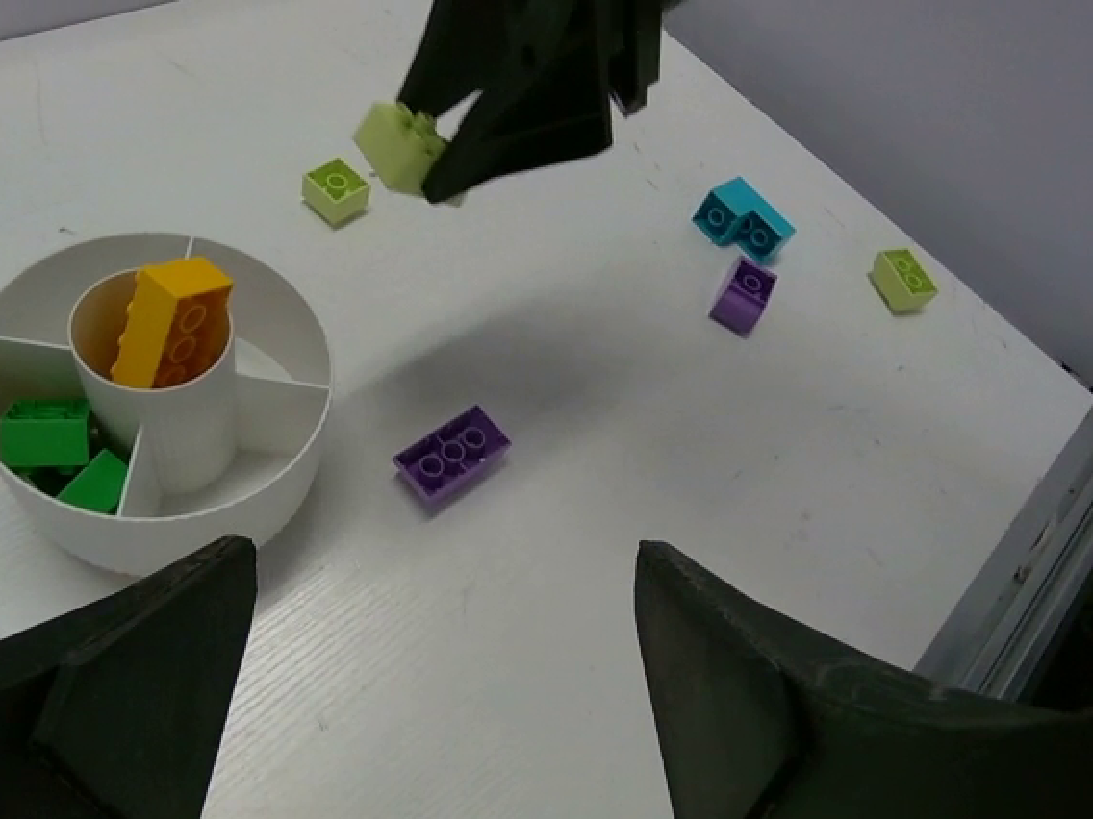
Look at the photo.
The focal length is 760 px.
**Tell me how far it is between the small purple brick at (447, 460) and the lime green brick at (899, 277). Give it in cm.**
About 42.7 cm apart.

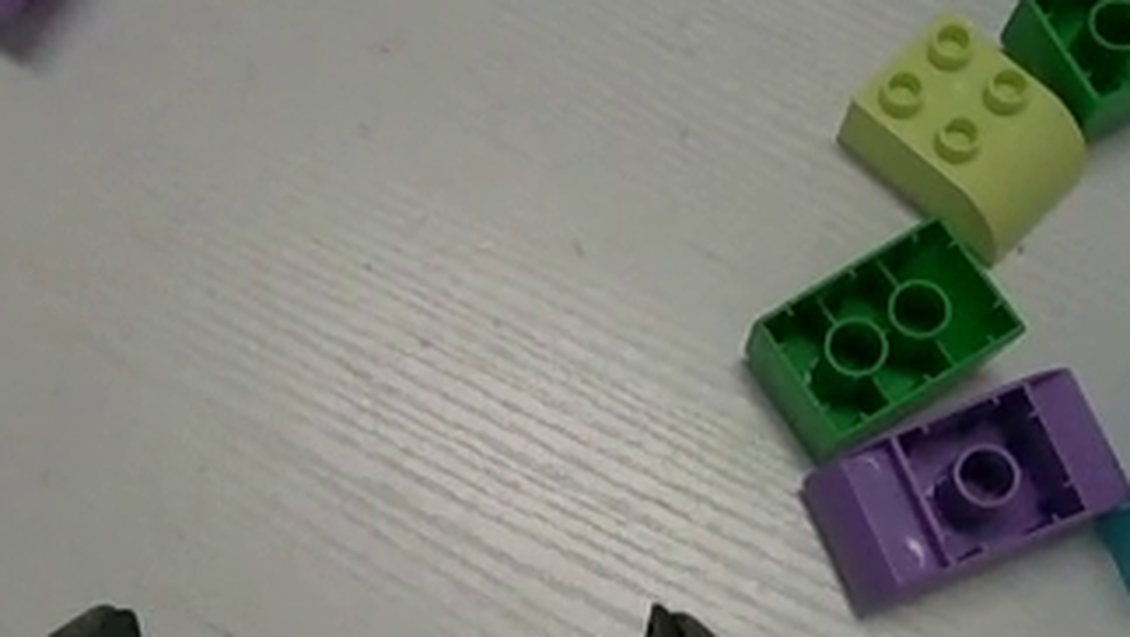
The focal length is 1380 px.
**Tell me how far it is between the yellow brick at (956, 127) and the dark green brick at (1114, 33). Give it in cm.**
About 4.6 cm apart.

